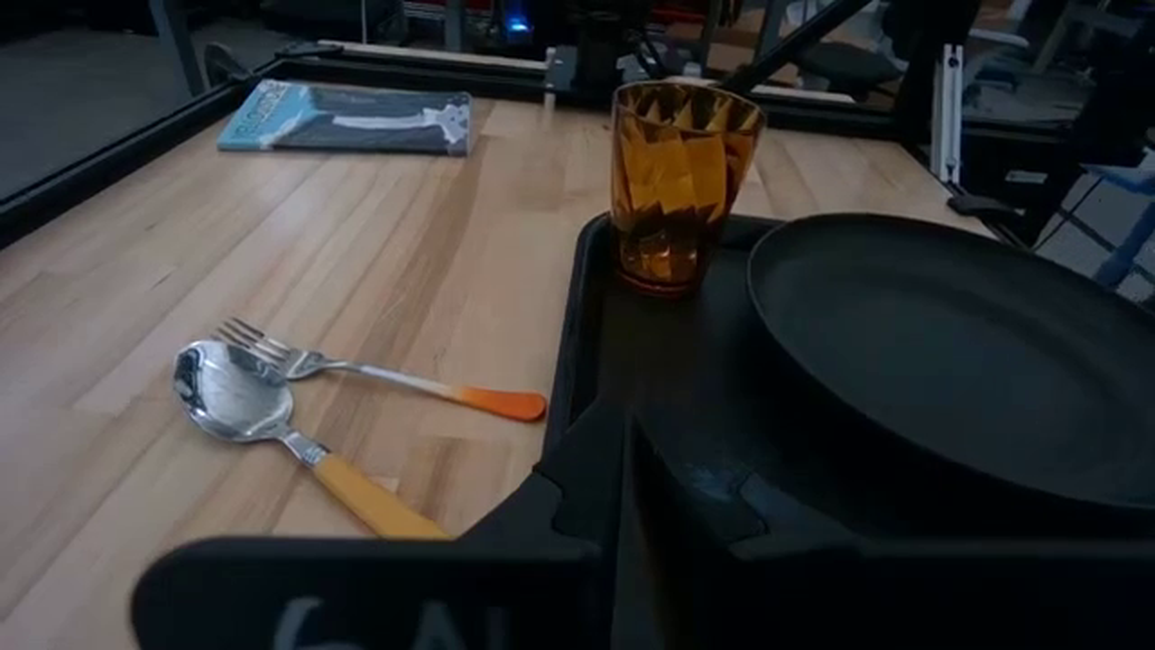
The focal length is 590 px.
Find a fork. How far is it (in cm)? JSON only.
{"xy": [298, 362], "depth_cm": 30.0}
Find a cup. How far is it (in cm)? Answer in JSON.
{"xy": [679, 204], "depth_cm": 34.0}
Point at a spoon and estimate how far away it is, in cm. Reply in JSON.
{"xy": [235, 390], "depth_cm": 26.1}
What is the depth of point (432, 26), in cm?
318.2
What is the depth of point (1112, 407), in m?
0.333
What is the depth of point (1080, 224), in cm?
218.5
